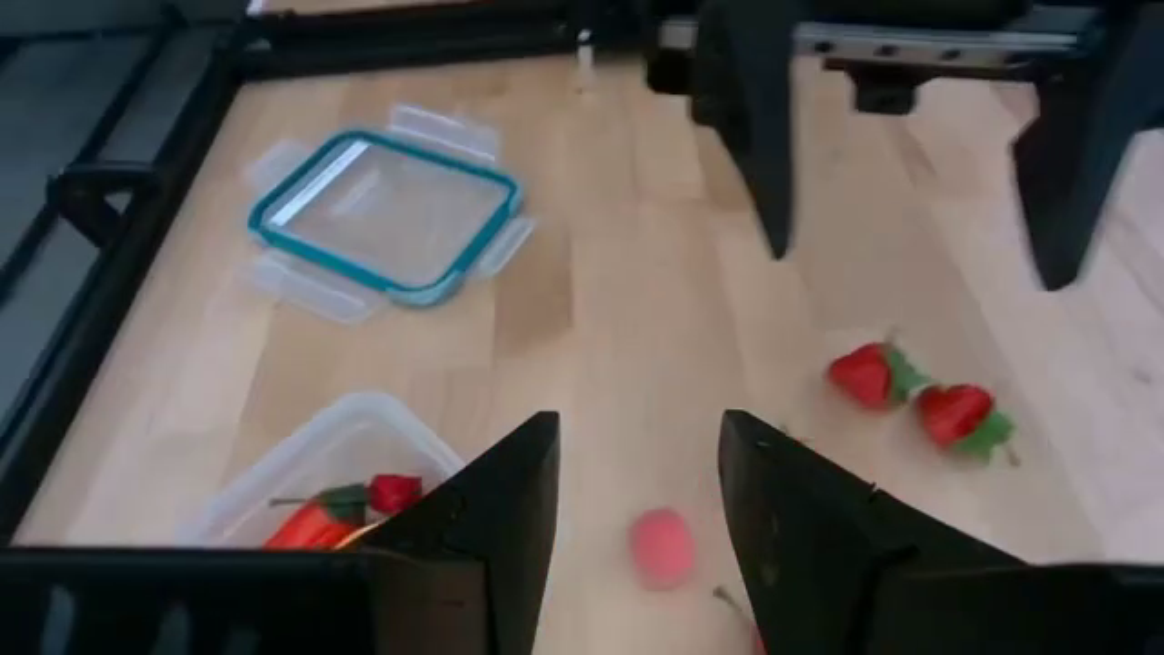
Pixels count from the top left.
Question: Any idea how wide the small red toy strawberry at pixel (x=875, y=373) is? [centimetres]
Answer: 3.3 cm

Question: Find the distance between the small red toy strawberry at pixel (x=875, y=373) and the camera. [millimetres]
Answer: 289 mm

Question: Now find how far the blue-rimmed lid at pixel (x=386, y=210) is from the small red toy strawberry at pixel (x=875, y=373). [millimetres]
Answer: 321 mm

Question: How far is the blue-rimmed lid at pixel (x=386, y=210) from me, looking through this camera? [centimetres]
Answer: 40.5 cm

